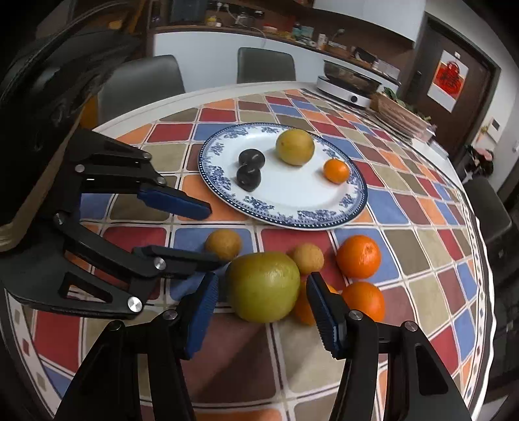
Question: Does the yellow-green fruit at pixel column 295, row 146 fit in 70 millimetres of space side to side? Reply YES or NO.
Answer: YES

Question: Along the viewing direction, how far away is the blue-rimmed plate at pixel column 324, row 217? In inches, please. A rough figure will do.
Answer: 8 inches

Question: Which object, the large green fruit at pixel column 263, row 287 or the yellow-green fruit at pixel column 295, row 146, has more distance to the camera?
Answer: the yellow-green fruit

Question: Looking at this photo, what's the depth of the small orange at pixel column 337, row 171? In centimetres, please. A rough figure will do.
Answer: 23 centimetres

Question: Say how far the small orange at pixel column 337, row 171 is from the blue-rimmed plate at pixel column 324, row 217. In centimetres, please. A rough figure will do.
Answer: 8 centimetres

